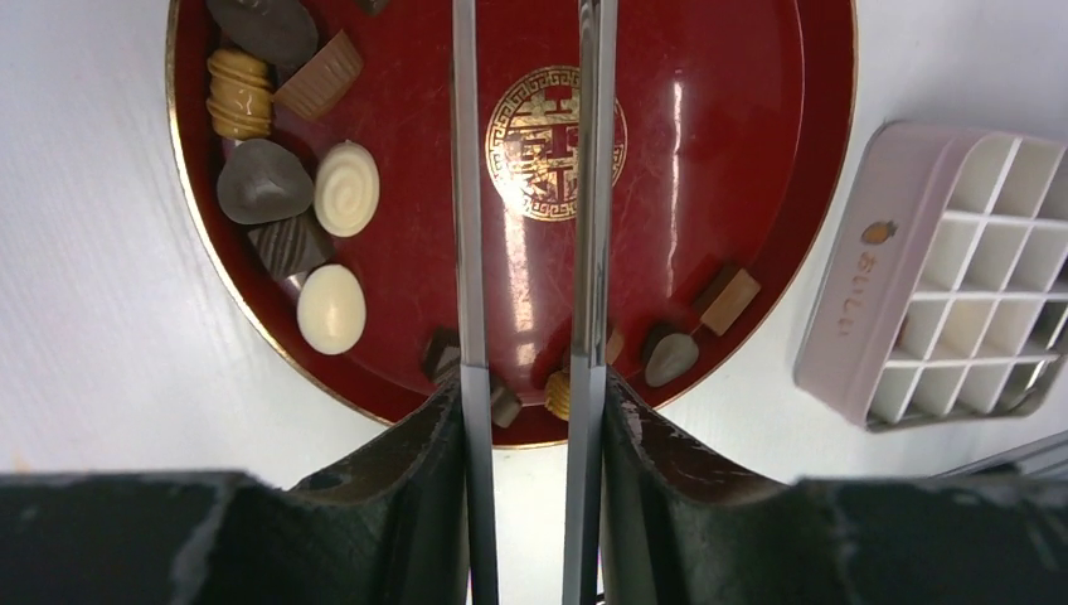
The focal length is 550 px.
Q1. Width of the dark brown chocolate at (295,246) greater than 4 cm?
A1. No.

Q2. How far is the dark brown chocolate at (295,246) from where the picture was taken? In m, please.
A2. 0.217 m.

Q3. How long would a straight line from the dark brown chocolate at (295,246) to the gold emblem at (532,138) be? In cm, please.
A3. 11.2 cm.

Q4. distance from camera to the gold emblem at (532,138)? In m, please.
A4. 0.248 m.

